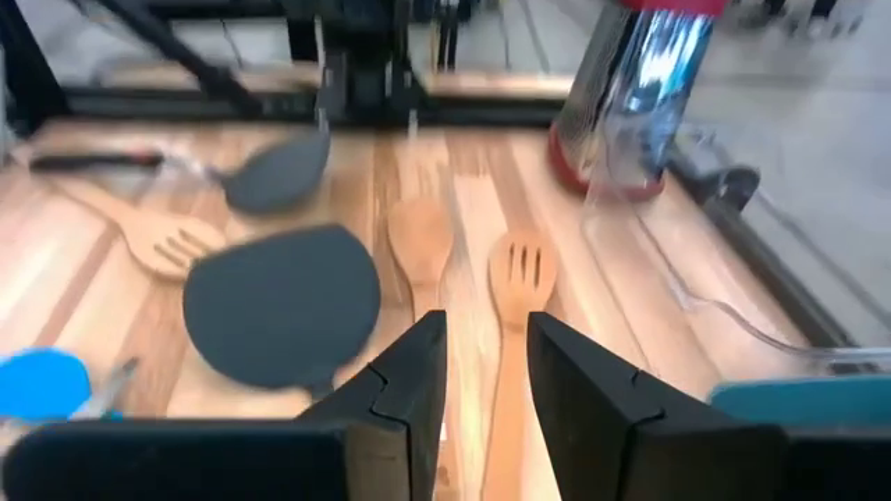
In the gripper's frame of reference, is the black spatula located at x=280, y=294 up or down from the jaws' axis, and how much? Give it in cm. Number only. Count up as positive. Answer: -8.0
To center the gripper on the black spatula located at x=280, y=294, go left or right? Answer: left
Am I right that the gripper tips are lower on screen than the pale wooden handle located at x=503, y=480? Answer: no
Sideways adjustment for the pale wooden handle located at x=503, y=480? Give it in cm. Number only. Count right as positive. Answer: +2.4
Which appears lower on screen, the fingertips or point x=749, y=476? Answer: point x=749, y=476
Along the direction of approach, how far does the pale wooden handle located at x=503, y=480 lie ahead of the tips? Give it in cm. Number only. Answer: 11.0
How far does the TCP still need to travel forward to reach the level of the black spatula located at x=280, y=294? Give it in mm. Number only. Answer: 188
